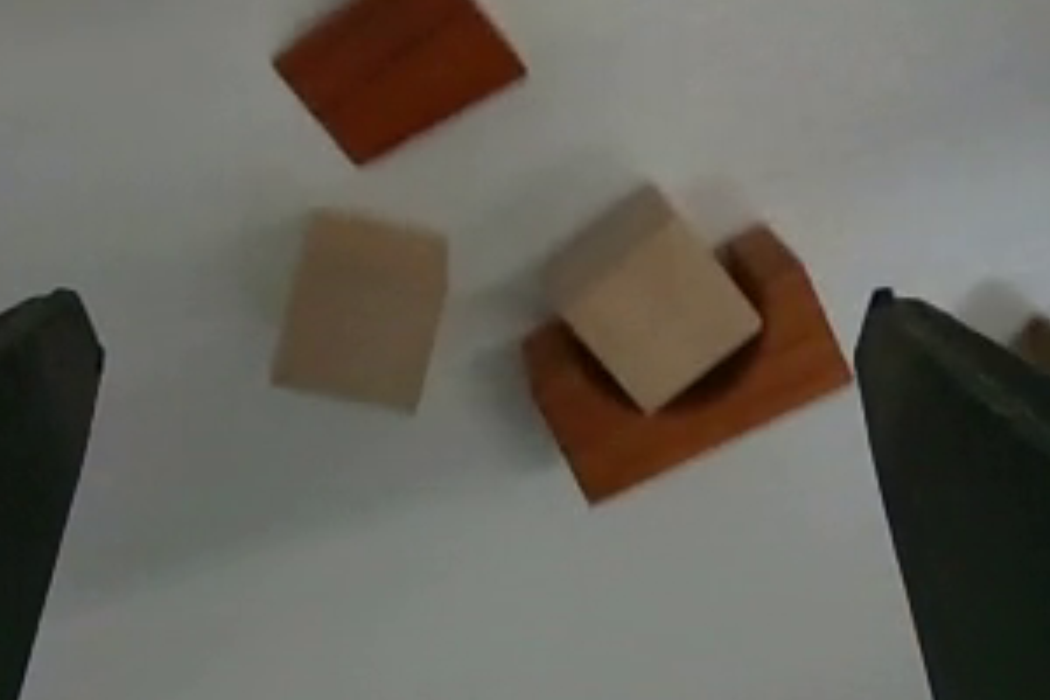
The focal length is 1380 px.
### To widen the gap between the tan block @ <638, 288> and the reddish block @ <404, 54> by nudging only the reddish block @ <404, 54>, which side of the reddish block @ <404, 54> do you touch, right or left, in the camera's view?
right

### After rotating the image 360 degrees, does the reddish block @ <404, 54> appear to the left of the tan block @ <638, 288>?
yes

